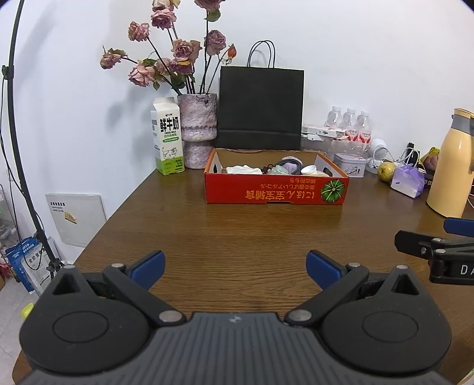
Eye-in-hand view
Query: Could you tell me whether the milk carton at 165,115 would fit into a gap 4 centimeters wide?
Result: no
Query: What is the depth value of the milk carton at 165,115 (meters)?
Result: Estimated at 0.583 meters.
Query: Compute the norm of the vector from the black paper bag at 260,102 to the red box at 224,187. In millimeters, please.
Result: ~314 millimeters
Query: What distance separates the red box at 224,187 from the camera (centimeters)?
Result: Approximately 46.7 centimeters.
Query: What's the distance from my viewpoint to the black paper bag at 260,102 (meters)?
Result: Around 0.610 meters.
